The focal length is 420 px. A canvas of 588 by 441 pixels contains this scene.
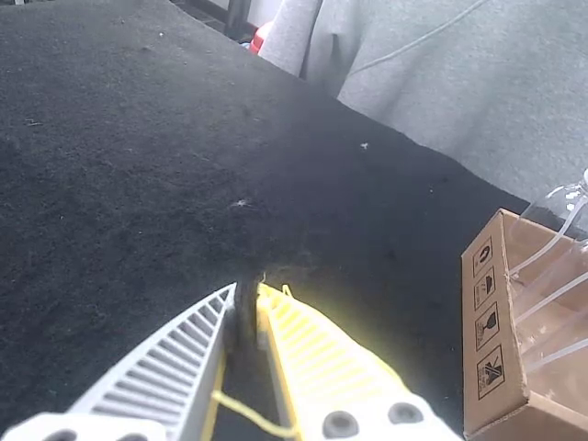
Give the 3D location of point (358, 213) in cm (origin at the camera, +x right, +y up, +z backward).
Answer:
(5.6, 0.3, -31.0)

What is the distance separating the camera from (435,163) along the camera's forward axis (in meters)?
0.39

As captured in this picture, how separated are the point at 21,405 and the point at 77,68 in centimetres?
25.7

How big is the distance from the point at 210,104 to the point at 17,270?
19.9 cm

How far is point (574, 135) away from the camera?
1.858ft

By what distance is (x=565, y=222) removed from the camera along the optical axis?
0.26 m

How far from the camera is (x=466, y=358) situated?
0.24m

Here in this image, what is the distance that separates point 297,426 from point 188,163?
237mm

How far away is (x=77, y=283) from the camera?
0.686 ft

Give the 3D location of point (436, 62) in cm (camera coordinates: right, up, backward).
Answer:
(21.2, 21.5, -58.1)

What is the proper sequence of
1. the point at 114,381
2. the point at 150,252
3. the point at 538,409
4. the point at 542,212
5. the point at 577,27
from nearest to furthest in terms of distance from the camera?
the point at 114,381, the point at 538,409, the point at 150,252, the point at 542,212, the point at 577,27

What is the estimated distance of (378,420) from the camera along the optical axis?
7.6cm

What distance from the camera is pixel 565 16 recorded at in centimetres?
50.2

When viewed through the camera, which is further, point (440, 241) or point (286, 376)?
point (440, 241)

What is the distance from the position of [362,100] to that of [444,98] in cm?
11.8

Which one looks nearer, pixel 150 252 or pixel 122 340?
pixel 122 340

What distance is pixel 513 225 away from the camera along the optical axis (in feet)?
0.98

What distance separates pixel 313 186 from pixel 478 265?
0.414ft

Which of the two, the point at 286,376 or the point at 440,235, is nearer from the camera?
the point at 286,376

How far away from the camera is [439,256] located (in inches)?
11.95

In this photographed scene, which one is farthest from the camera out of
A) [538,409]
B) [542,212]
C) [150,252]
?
[542,212]

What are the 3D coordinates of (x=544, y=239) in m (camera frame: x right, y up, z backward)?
(0.181, -0.015, -0.292)

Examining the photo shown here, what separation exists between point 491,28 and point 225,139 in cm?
41.9
